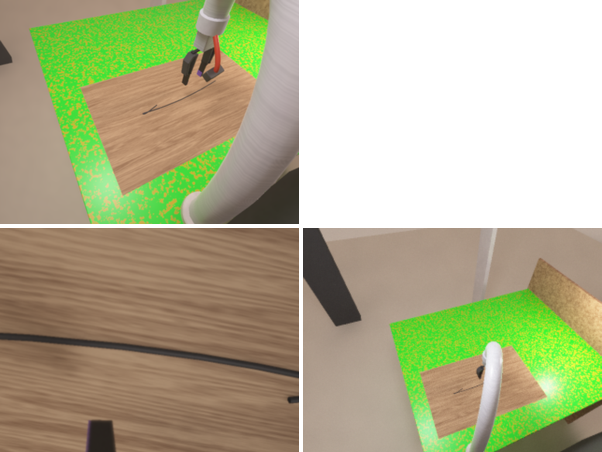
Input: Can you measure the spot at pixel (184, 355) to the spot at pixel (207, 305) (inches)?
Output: 1.1
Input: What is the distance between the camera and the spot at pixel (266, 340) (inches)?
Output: 6.6
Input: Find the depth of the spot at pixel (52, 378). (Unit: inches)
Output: 6.4
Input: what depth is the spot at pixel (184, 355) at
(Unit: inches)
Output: 6.4
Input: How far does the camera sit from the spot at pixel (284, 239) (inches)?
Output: 6.0
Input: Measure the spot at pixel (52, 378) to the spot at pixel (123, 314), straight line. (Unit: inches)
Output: 2.1
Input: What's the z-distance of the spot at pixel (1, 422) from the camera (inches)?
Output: 6.7
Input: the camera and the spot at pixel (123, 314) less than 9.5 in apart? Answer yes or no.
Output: Yes
